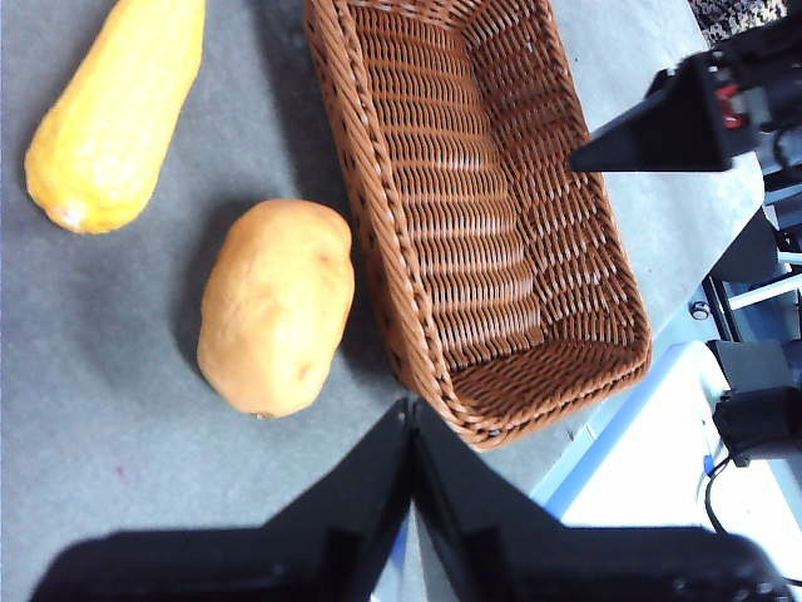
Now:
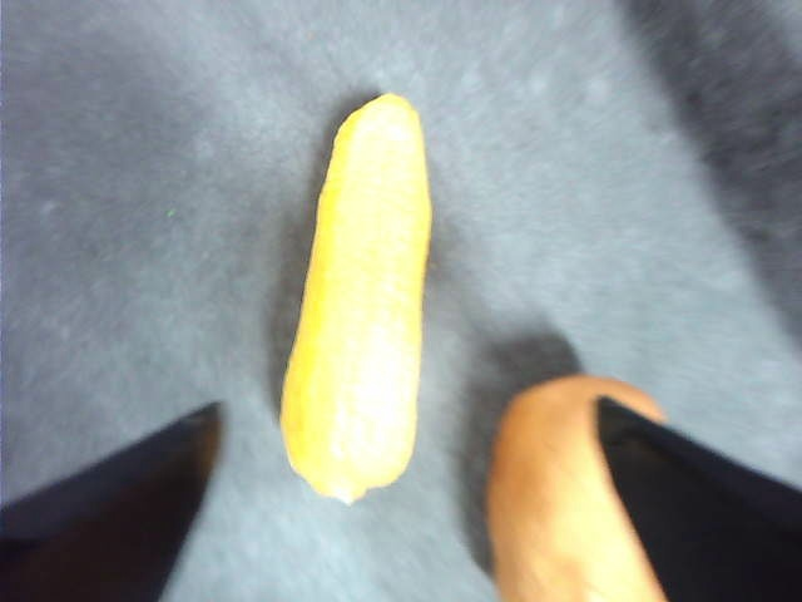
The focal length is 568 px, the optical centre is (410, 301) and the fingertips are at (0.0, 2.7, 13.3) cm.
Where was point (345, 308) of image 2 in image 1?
[118, 68]
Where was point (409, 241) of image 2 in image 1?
[181, 59]
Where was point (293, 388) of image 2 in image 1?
[54, 111]
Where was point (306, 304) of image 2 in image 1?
[80, 64]
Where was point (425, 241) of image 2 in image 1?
[192, 72]
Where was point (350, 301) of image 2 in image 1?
[123, 67]
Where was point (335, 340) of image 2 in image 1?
[103, 84]
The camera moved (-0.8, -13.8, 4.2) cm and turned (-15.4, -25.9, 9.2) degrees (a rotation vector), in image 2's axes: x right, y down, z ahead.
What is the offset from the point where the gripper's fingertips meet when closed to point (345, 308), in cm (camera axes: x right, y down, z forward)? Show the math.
Match in image 1: (118, 68)
Lens distortion: small
With the camera's turn undone = (118, 68) rotated by (15.4, 25.9, -9.2) degrees = (334, -56)
Disparity in y = -56 - 308 = -364 px
Pixels from centre = -56 - 301 = -357 px
Depth = (focal length × move down - pixels from centre × move ahead) / disparity = (568 × (-13.8) - (-357) × 4.2) / (-364) = (-7838.4 - (-1499.4)) / (-364) = -6339 / (-364) = 17.4 cm
Right of the camera = (x - centre x) × depth / focal length = (345 - 410) × 17.4 / 568 = -2.0 cm
Down from the camera = (y - centre y) × depth / focal length = (308 - 301) × 17.4 / 568 = 0.2 cm
Offset = (right, down, depth) - fingertips = (-2.0, 0.2, 17.4) - (0.0, 2.7, 13.3) = (-2.0, -2.5, 4.1) cm
Between the fingers? no
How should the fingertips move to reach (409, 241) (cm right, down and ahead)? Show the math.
Match in image 1: (181, 59)
Lens distortion: small
With the camera's turn undone = (181, 59) rotated by (15.4, 25.9, -9.2) degrees = (386, -92)
Disparity in y = -92 - 241 = -333 px
Pixels from centre = -92 - 301 = -393 px
Depth = (focal length × move down - pixels from centre × move ahead) / disparity = (568 × (-13.8) - (-393) × 4.2) / (-333) = (-7838.4 - (-1650.6)) / (-333) = -6187.8 / (-333) = 18.6 cm
Right of the camera = (x - centre x) × depth / focal length = (409 - 410) × 18.6 / 568 = 0.0 cm
Down from the camera = (y - centre y) × depth / focal length = (241 - 301) × 18.6 / 568 = -2.0 cm
Offset = (right, down, depth) - fingertips = (0.0, -2.0, 18.6) - (0.0, 2.7, 13.3) = (0.0, -4.7, 5.3) cm
Between the fingers? no
